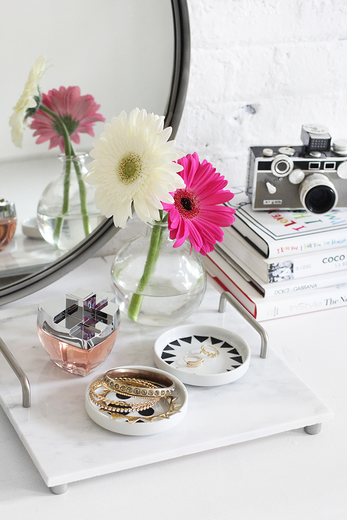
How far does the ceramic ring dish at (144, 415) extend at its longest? 9.2 cm
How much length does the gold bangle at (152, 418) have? 6.6 cm
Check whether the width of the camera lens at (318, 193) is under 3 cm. no
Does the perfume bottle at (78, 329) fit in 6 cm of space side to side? no
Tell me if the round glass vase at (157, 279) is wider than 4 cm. yes
